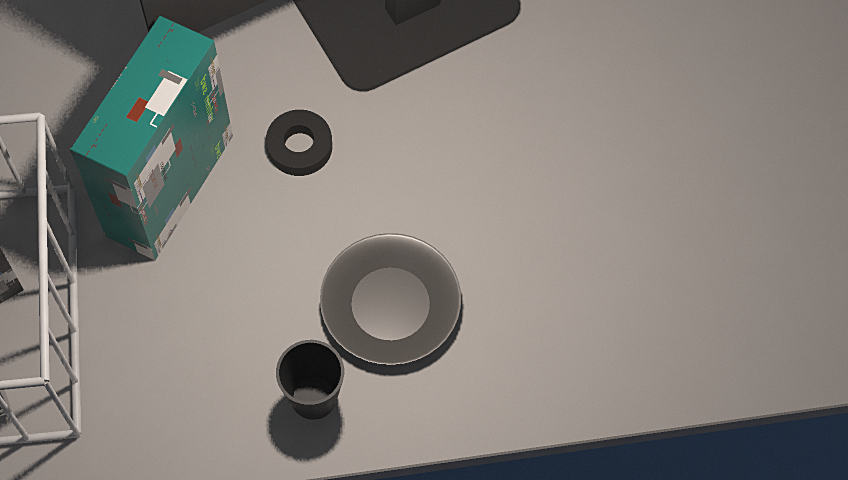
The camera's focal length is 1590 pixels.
What's the length of the vector from the cup at (310,377) to the box at (155,137)? (Unit: feet) Use a full sentence. -> The Euclidean distance from the cup at (310,377) to the box at (155,137) measures 0.9 ft.
Quick one: depth of the plate at (390,298)? (Unit: feet) Use a full sentence. -> Along the camera's viewing axis, the plate at (390,298) is 5.3 ft out.
Depth of the spot at pixel (8,158) from the viewer? (Unit: feet) Use a full sentence. -> From where the picture was taken, the spot at pixel (8,158) is about 5.2 ft away.
Tell me if the cup at (310,377) is beyond 3 ft from the camera. -> Yes
What depth does the camera see the box at (155,137) at? (Unit: feet) Use a full sentence. -> From where the picture was taken, the box at (155,137) is about 4.9 ft away.
Is the spot at pixel (186,53) nearer the camera than the spot at pixel (383,5), or is it the reverse? Use a full sentence. -> Between the spot at pixel (186,53) and the spot at pixel (383,5), the lens is nearest to the spot at pixel (186,53).
Please tell me the depth of the spot at pixel (329,319) as seen from the camera. (Unit: feet) Use a full sentence. -> The range from the camera to the spot at pixel (329,319) is 5.2 ft.
Distance from the plate at (390,298) to the spot at pixel (8,158)? (Unit: feet) Use a full sentence. -> The vector from the spot at pixel (8,158) to the plate at (390,298) has a length of 1.3 ft.
